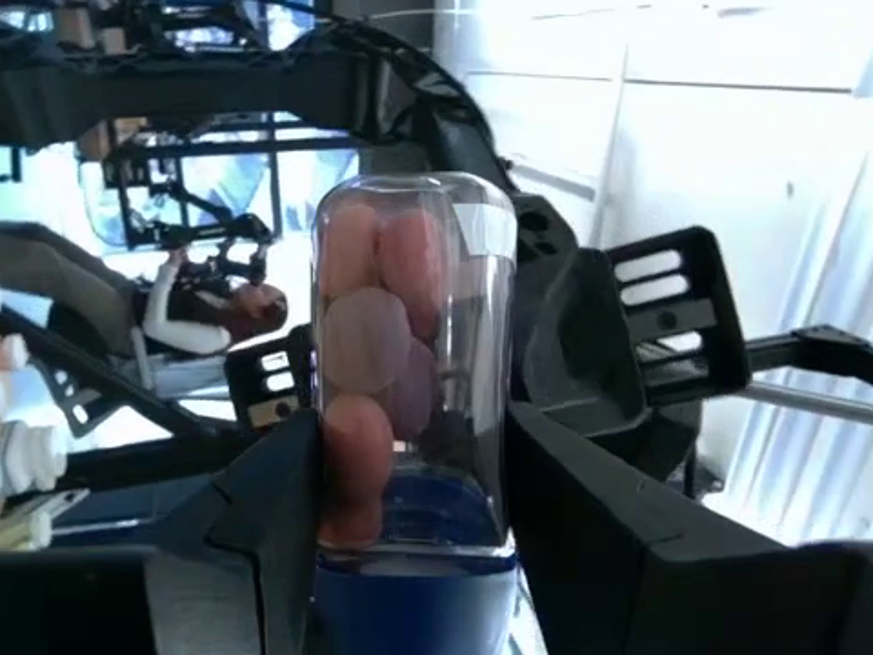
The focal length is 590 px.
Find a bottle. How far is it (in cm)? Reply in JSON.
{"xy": [415, 230], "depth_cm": 8.9}
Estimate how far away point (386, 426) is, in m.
0.091
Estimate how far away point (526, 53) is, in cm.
367.9
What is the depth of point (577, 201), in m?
3.379
